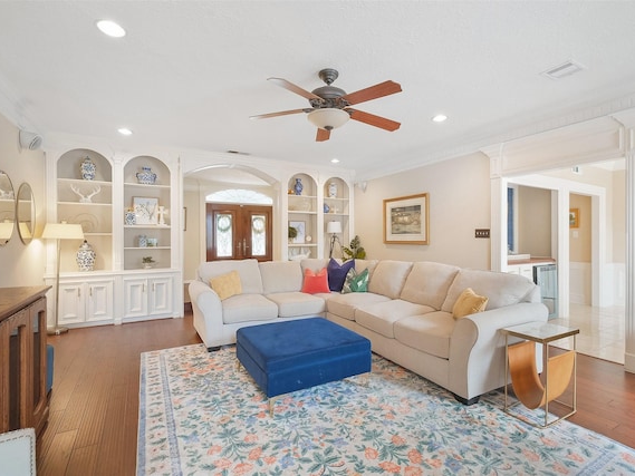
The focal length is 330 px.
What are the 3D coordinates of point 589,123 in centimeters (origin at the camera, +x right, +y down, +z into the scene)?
(270, -114, 315)

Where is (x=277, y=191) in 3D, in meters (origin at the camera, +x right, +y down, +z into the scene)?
(-0.73, -0.87, 6.10)

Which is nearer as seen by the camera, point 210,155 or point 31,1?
point 31,1

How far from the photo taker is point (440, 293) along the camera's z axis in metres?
3.40

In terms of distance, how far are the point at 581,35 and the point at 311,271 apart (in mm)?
3635

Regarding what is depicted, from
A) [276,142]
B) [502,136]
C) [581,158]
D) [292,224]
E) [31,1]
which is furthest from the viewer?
[292,224]

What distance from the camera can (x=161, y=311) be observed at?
506cm

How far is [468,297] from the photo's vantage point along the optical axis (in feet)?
9.05

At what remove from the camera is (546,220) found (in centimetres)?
557

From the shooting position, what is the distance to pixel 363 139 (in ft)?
14.9

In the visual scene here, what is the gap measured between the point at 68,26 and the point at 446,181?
4.40m

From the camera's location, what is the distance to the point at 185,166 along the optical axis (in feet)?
17.0

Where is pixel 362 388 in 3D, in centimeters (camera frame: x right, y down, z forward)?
(37, 123, 266)

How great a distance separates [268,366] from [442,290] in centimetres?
204

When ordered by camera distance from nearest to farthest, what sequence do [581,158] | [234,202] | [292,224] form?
[581,158], [292,224], [234,202]

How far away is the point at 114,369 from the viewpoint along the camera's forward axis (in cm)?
316

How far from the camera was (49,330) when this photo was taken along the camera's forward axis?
14.5 feet

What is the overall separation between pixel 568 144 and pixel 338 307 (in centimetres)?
304

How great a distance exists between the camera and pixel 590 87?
2814 millimetres

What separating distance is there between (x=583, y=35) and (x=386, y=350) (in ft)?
9.28

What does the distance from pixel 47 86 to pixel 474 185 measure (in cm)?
481

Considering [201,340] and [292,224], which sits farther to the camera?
[292,224]

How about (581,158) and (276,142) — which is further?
(276,142)
